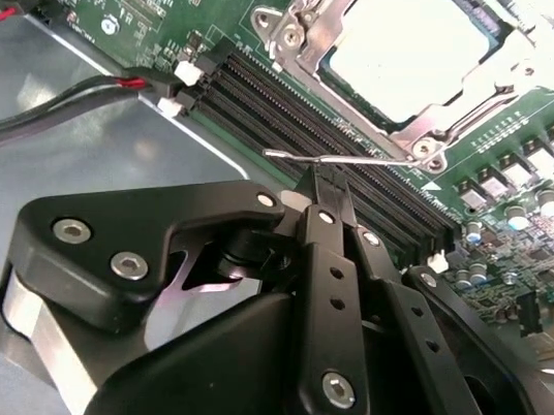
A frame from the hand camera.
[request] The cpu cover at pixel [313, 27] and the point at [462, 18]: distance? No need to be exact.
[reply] I get 5 cm.
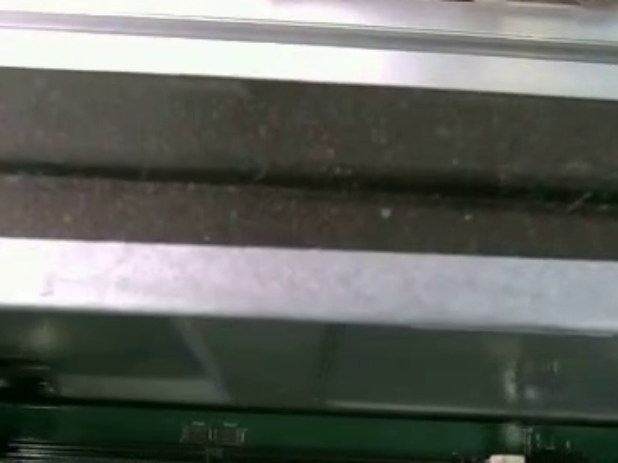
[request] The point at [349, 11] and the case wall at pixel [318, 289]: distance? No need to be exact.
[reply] I get 23 cm.
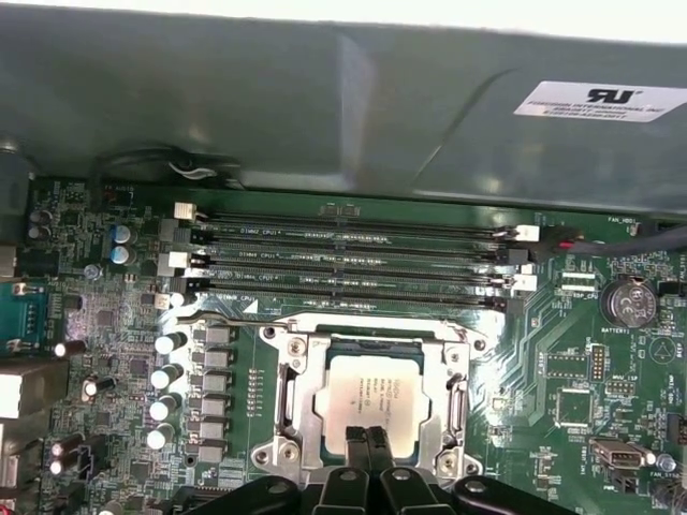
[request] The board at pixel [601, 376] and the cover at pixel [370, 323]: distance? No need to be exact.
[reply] I get 11 cm.
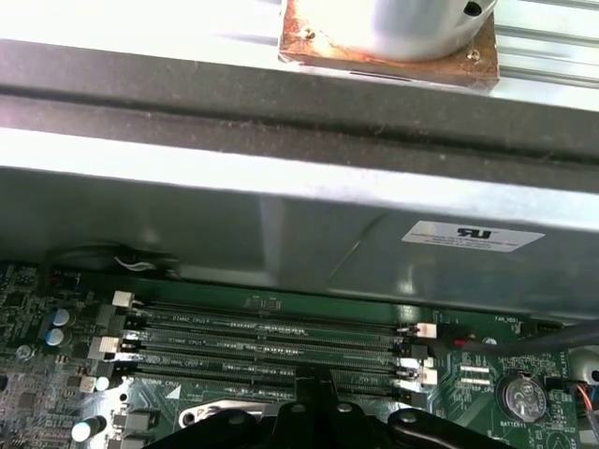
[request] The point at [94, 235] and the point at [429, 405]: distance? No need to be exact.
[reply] I get 17 cm.
